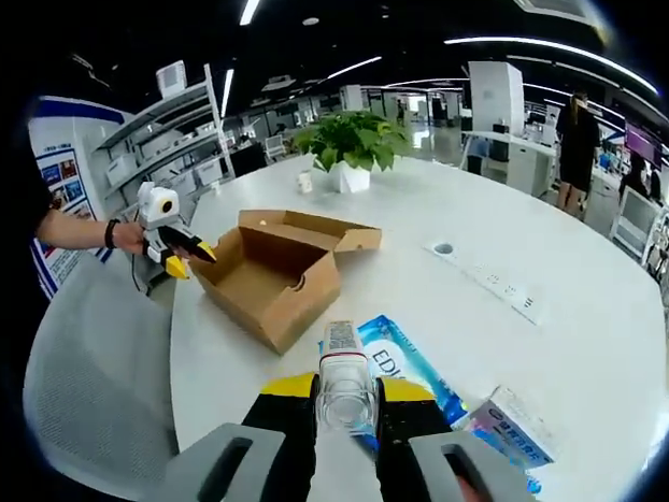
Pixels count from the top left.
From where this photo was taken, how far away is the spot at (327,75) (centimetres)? 467 cm
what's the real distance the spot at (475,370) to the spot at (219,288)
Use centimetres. 51 cm
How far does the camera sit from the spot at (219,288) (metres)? 0.46 m
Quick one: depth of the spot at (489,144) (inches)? 118 in
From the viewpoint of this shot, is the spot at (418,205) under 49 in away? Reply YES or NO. YES
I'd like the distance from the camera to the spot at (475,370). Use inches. 9 in
